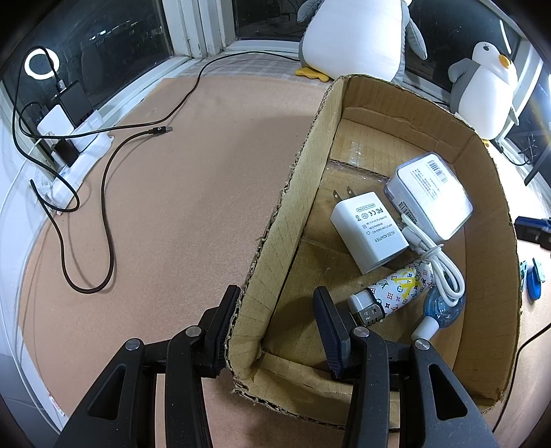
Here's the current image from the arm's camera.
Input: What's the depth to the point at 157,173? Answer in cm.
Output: Estimated at 18.5 centimetres.
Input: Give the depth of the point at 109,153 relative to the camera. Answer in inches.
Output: It's 8.2 inches away.
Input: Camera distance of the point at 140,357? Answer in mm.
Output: Estimated at 57 millimetres.
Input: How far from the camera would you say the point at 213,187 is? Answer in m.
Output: It's 0.174 metres away.
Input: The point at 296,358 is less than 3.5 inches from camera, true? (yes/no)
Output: No
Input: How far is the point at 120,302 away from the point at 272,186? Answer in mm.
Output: They're about 162 millimetres apart.
